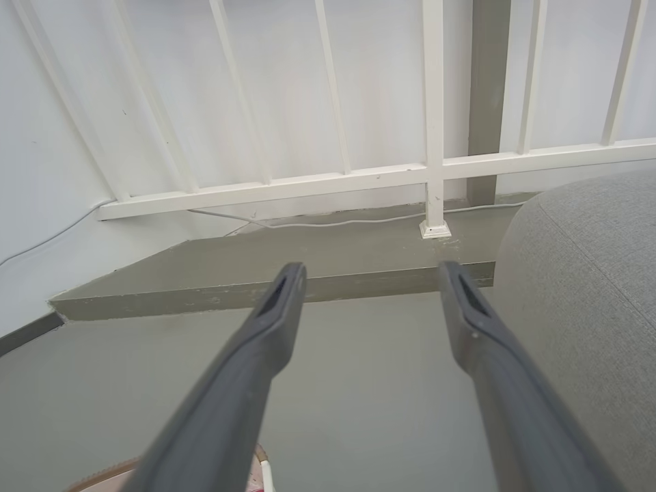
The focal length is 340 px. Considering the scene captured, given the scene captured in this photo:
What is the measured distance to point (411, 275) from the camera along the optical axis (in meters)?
0.744

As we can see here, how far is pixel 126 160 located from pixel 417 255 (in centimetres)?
77.6

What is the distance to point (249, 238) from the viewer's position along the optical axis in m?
0.998

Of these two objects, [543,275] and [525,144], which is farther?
[525,144]

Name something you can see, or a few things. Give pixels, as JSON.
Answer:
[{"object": "basket", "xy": [260, 471]}]

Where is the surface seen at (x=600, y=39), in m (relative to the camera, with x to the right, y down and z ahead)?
(0.626, -0.478, 0.691)

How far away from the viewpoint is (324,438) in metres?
0.530

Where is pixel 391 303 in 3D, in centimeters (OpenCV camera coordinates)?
(14.6, 13.2, 75.4)

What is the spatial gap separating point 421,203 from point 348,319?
1.515 ft

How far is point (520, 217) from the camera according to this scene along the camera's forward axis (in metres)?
0.447

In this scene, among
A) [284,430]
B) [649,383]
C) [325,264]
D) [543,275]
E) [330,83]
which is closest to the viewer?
[649,383]

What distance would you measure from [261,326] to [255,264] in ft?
2.651

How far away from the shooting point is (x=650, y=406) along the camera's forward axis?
223 mm

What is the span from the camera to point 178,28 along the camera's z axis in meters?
0.851

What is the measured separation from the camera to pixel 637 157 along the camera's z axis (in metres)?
0.665

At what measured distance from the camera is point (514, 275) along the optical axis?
43.5cm

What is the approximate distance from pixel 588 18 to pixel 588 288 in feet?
2.424

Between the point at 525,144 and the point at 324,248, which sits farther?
the point at 324,248
